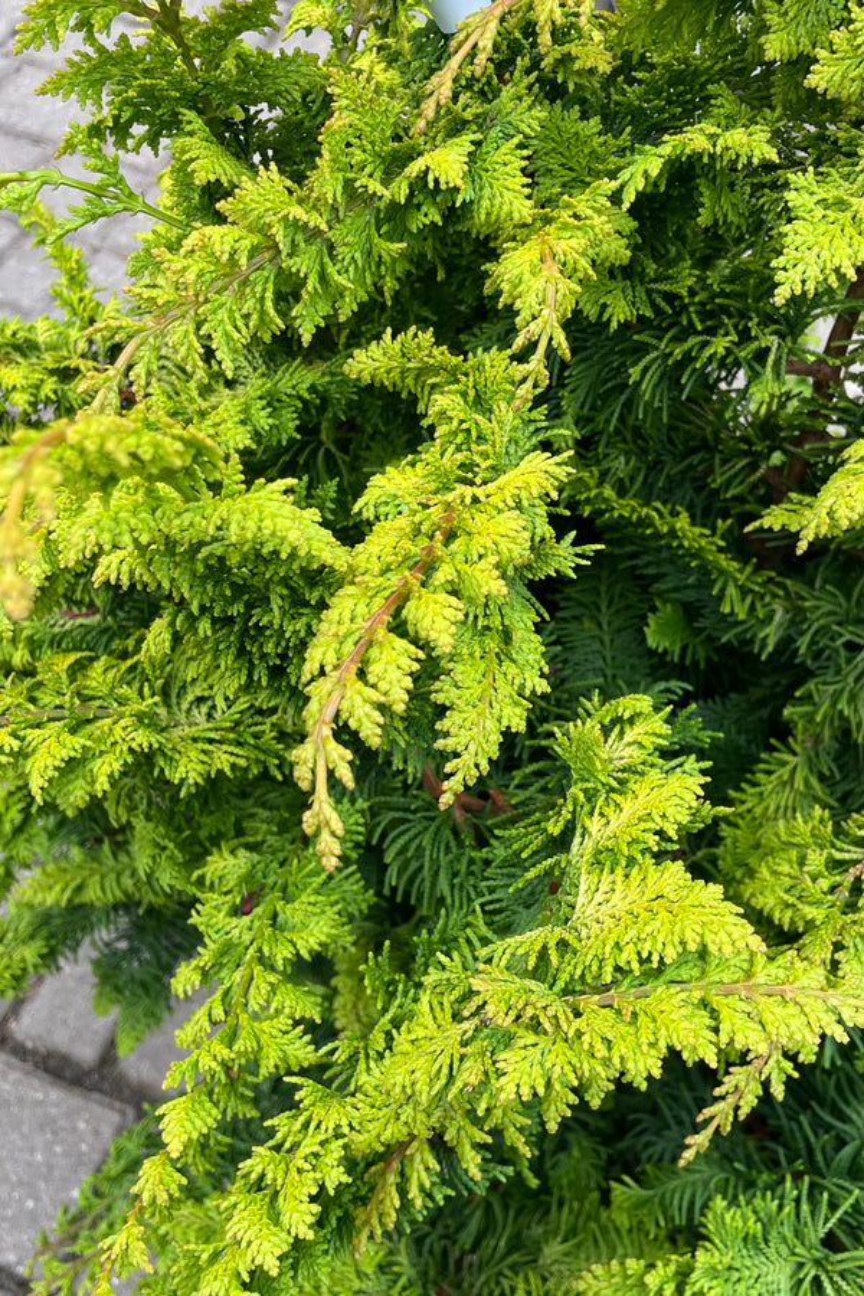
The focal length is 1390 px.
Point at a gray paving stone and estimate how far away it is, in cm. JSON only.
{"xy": [65, 1015], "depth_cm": 130.3}
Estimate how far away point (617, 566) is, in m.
1.017
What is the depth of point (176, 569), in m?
0.773
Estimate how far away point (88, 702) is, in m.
0.882
